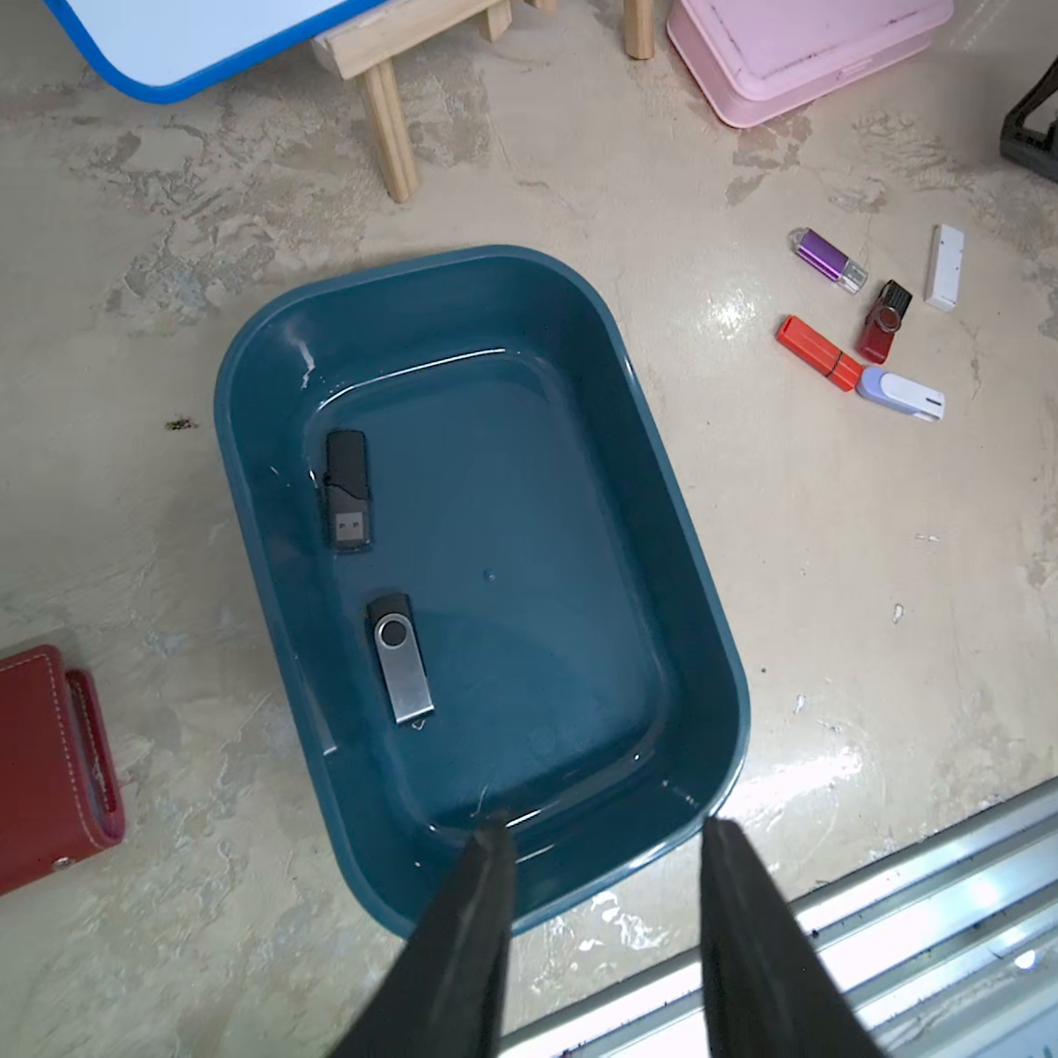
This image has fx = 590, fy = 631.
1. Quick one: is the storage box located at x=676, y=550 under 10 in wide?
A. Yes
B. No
A
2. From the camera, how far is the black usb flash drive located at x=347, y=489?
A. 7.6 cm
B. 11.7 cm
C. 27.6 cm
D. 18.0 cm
C
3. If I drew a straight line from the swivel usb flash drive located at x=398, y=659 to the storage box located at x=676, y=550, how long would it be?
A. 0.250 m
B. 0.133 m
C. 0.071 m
B
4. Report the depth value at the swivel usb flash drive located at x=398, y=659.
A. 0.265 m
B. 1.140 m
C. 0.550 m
A
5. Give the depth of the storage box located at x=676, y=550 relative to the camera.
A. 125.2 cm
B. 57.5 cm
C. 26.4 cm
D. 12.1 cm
C
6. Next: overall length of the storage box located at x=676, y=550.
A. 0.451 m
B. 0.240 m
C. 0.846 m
B
